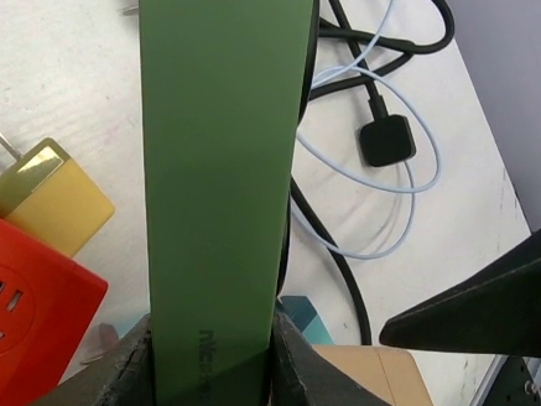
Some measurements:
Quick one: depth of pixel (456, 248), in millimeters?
Roughly 455 mm.
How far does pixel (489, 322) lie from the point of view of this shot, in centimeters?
Roughly 20.3 cm.
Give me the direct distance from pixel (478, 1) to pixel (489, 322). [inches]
Roughly 17.2 in.
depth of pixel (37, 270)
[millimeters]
Roughly 164 mm.
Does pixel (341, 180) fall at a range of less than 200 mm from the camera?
No.
